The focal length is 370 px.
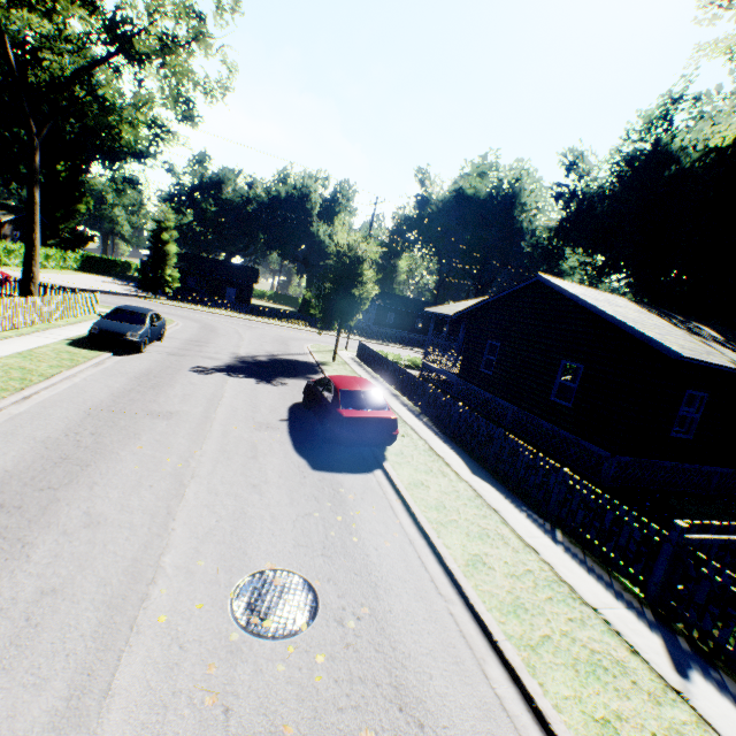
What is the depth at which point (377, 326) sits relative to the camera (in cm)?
5822

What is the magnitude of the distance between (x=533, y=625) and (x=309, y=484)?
4654mm

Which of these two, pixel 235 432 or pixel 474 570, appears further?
pixel 235 432

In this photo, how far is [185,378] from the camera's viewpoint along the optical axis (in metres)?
13.4

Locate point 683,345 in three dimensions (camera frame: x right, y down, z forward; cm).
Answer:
(931, -66, 1085)

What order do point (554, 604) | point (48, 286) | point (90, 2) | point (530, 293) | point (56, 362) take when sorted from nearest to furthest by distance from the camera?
point (554, 604), point (56, 362), point (530, 293), point (90, 2), point (48, 286)

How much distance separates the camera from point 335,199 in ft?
201

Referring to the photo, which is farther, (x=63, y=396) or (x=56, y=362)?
(x=56, y=362)

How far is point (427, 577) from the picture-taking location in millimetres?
5910

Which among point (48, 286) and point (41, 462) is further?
point (48, 286)

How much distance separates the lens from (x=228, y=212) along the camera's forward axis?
66.4 metres

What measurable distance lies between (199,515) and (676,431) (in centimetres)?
2326

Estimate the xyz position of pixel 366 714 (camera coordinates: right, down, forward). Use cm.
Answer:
(-2, 352, 374)

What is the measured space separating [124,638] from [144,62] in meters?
25.7

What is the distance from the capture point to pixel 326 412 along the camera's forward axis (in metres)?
10.4

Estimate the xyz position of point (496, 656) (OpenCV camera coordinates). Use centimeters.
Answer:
(166, 373, 476)

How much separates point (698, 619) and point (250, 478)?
8.49 meters

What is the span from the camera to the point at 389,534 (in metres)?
6.84

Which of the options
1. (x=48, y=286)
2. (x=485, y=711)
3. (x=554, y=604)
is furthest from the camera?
(x=48, y=286)

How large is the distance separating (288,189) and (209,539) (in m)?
58.0

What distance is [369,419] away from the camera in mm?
9703

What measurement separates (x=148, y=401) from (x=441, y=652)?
9.67 metres

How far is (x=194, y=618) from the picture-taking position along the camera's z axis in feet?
14.3
